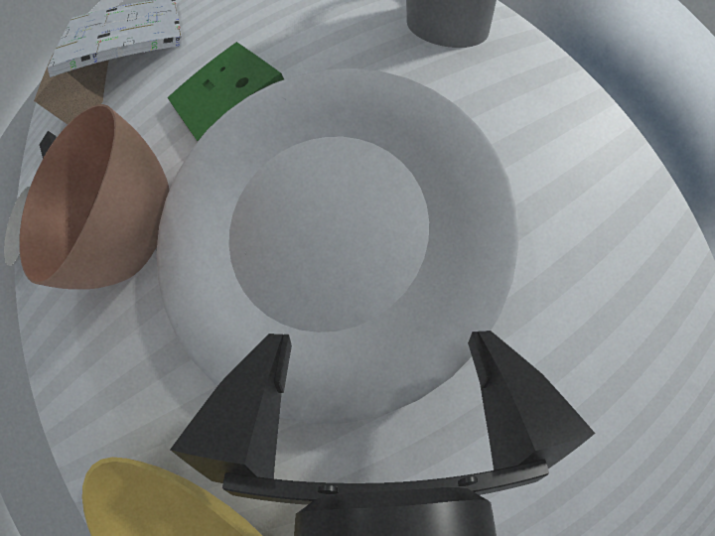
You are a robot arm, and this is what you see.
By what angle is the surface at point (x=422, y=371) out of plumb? ~65°.
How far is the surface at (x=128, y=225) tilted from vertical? ~6°.
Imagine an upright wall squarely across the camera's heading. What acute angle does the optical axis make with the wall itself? ~13°.
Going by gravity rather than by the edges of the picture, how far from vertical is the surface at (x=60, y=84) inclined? ~0°.
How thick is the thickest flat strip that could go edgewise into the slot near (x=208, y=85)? ~0.3 inches.
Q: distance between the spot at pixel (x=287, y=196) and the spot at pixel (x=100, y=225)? ~4.5 inches.
